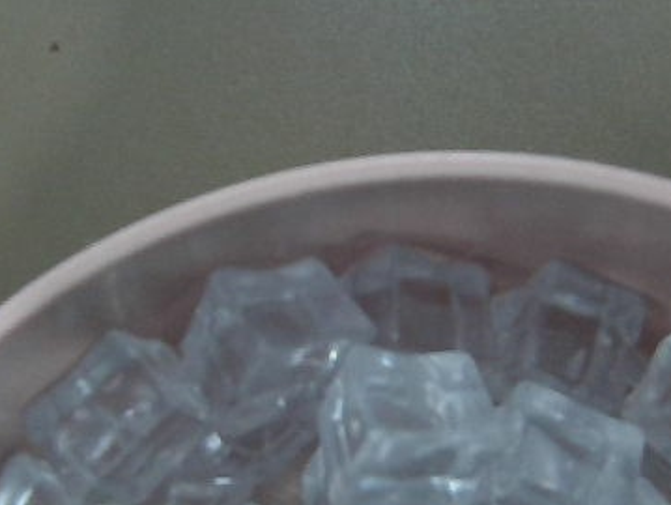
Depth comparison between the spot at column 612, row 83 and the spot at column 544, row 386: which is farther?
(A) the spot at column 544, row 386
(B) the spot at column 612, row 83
B
